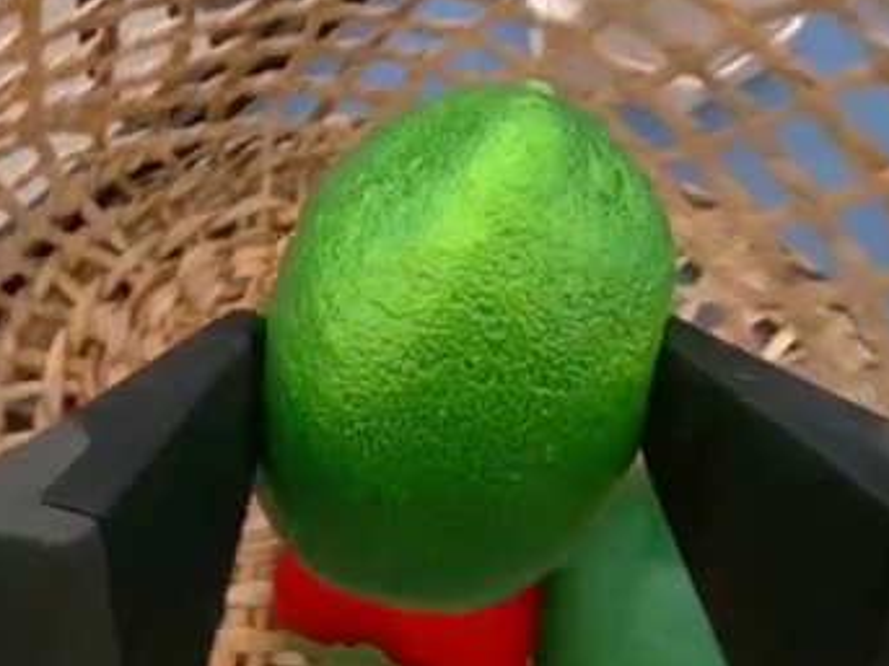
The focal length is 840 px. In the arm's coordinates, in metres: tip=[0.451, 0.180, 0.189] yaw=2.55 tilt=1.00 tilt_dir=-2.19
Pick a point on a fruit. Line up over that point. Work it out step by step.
Fruit: at (309, 387)
Going straight down, the gripper lands at: (445, 360)
Offset right in the picture ≈ -0.018 m
Offset up in the picture ≈ -0.009 m
Picture right, in the arm's axes = (cos(yaw), sin(yaw)) = (cos(2.55), sin(2.55)) = (-0.830, 0.558)
Picture up, in the arm's axes = (-sin(yaw), cos(yaw)) = (-0.558, -0.830)
Move = offset right × picture right + offset up × picture up = -0.018 × (-0.830, 0.558) + (-0.009) × (-0.558, -0.830) = (0.020, -0.003) m
Target = tip + move = (0.451, 0.180) + (0.020, -0.003) = (0.471, 0.177) m
Length of the move = √(0.020² + (-0.003)²) = 0.02022 m
Lined up already (within 0.02 m)? 0.02022 ≥ 0.02, so no
